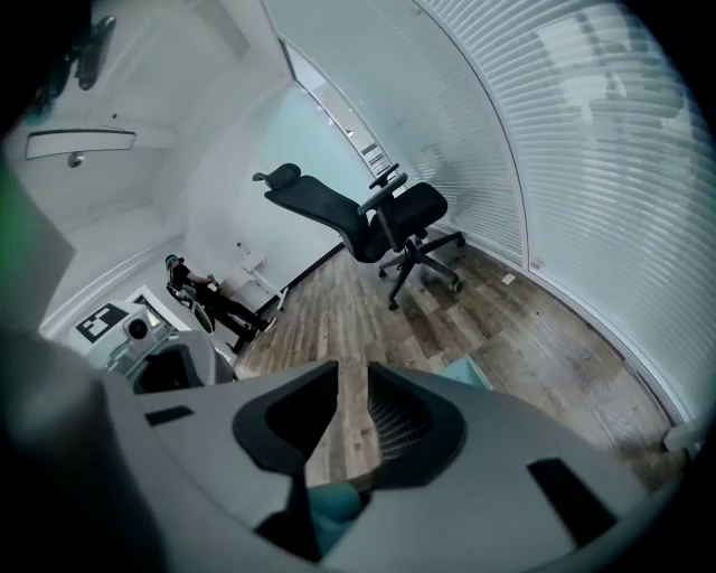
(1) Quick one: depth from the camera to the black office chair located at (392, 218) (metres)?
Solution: 0.69 m
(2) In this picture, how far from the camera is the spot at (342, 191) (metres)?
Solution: 2.19 m
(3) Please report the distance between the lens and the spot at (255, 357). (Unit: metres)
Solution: 1.80 m
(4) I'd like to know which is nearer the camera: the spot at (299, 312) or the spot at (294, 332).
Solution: the spot at (294, 332)
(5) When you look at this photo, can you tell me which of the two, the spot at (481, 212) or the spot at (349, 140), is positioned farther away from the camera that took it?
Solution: the spot at (349, 140)
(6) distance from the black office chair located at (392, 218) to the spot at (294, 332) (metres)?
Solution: 1.48 m
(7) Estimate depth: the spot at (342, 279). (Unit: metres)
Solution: 1.84 m
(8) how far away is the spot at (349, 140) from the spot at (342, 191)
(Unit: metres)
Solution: 0.71 m
